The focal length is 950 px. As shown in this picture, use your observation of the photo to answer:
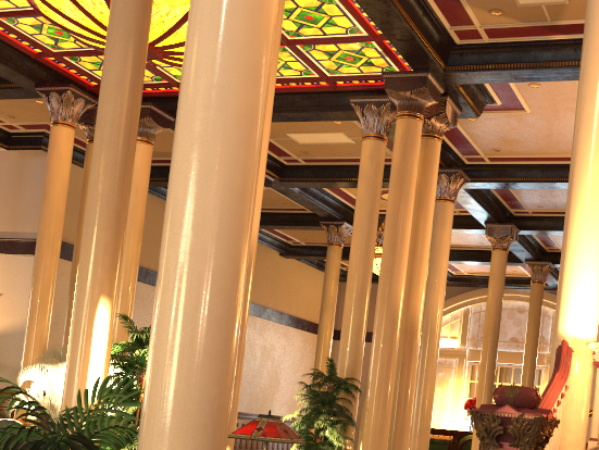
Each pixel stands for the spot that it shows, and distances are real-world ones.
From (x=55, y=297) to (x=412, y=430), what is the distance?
7.80 meters

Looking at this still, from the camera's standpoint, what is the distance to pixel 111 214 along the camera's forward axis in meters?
8.45

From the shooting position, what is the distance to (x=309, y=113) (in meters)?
14.9

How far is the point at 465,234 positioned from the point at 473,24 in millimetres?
11950

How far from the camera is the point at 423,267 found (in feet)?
43.0

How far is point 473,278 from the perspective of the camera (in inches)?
1135

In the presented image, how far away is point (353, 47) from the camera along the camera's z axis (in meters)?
13.0

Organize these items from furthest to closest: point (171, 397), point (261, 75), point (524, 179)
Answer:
point (524, 179)
point (261, 75)
point (171, 397)

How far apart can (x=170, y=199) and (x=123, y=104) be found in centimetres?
488

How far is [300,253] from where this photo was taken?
2736 centimetres

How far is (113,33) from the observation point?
8766 mm

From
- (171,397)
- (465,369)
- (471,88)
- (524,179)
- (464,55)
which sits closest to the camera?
(171,397)

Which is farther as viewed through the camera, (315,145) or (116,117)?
(315,145)

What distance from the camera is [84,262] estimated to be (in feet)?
27.5

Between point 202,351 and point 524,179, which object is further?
point 524,179

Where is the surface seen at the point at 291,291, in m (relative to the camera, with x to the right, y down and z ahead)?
(-0.19, 1.99, 28.41)

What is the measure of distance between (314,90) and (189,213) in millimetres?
10986

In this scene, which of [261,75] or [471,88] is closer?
[261,75]

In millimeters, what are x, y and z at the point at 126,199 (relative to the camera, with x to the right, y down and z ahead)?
(-1472, -191, 8576)

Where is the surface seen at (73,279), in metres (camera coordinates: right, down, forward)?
(-3.52, 0.91, 15.56)

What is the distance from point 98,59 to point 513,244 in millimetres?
11255

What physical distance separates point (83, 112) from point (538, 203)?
9240mm

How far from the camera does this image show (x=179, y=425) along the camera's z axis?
3.67 metres
